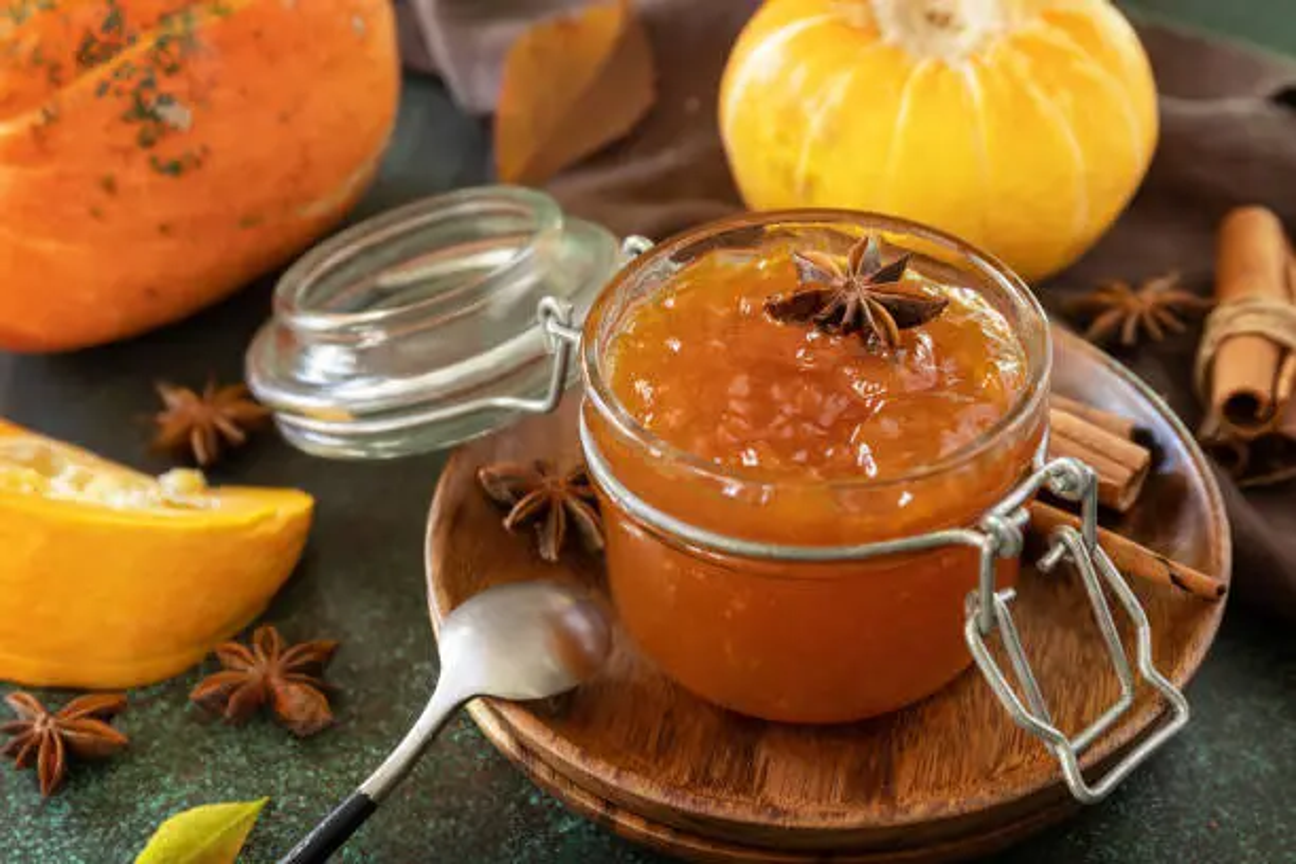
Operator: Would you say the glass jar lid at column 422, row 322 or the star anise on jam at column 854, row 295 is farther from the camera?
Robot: glass jar lid
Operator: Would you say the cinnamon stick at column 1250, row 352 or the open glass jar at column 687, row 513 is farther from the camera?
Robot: cinnamon stick
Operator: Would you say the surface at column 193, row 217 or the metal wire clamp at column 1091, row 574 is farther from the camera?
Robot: surface at column 193, row 217
